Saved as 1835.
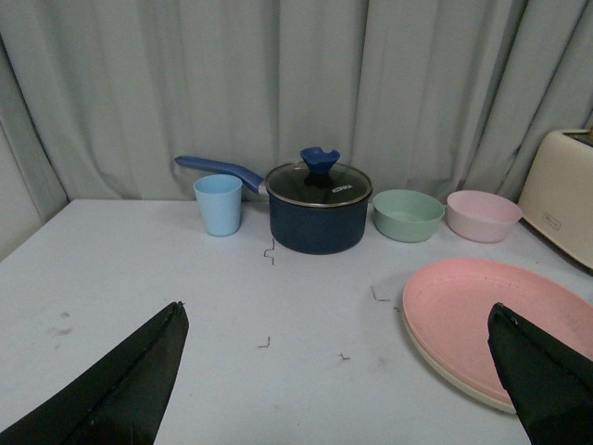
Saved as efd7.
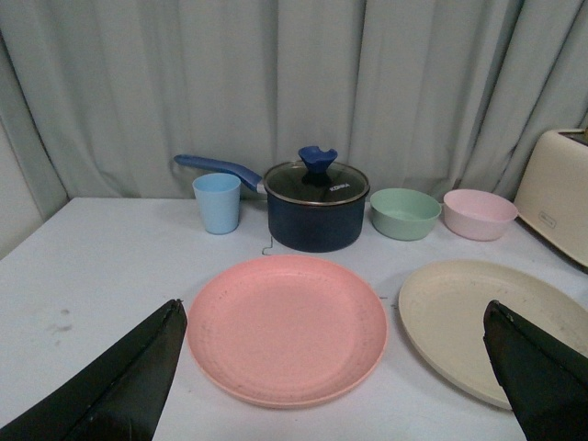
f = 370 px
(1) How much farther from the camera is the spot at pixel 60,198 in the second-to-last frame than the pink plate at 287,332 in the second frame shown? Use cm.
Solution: 24.8 cm
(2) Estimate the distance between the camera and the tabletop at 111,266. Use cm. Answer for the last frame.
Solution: 53.8 cm
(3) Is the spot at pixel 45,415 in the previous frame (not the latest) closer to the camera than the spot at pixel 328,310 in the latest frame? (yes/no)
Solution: Yes
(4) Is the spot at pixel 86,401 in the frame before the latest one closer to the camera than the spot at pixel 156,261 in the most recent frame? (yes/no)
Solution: Yes
